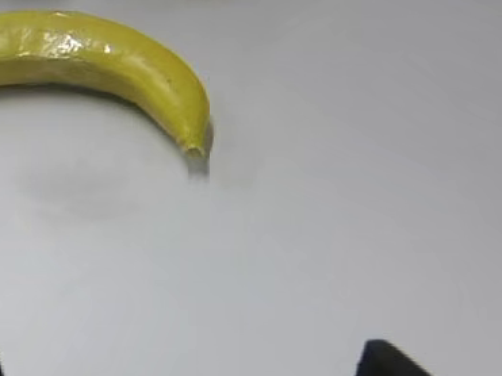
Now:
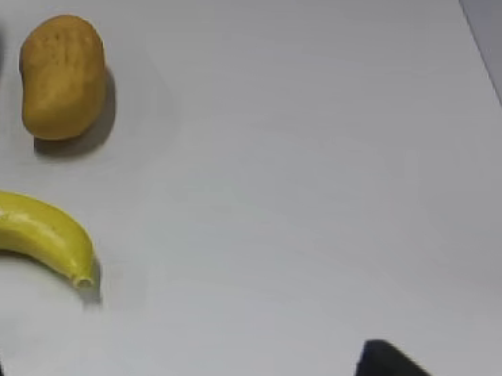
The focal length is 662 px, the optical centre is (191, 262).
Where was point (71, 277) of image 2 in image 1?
[179, 142]
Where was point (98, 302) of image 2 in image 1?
[204, 173]
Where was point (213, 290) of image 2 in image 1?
[335, 182]
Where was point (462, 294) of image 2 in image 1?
out of view
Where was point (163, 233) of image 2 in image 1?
[291, 102]
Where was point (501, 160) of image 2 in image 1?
out of view
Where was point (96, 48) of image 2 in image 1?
out of view
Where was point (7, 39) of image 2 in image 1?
out of view
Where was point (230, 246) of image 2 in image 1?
[366, 132]
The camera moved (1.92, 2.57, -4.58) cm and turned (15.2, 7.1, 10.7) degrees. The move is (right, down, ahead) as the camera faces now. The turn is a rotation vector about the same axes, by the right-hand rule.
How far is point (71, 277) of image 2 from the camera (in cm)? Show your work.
Match in image 1: (179, 142)
Lens distortion: small
Without the rotation = (179, 142) rotated by (-15.2, -7.1, -10.7) degrees = (91, 330)
Disparity in y = 330 − 277 = 53 px
Pixels from centre = 330 − 262 = 68 px
Depth = (focal length × move down − pixels from centre × move ahead) ÷ disparity = (662 × 2.57 − 68 × (-4.58)) ÷ 53 = (1701.34 − (-311.44)) ÷ 53 = 2012.78 ÷ 53 = 38.0 cm
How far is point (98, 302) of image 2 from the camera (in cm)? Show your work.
Match in image 1: (204, 173)
Lens distortion: small
Without the rotation = (204, 173) rotated by (-15.2, -7.1, -10.7) degrees = (121, 356)
Disparity in y = 356 − 302 = 54 px
Pixels from centre = 356 − 262 = 94 px
Depth = (focal length × move down − pixels from centre × move ahead) ÷ disparity = (662 × 2.57 − 94 × (-4.58)) ÷ 54 = (1701.34 − (-430.52)) ÷ 54 = 2131.86 ÷ 54 = 39.5 cm
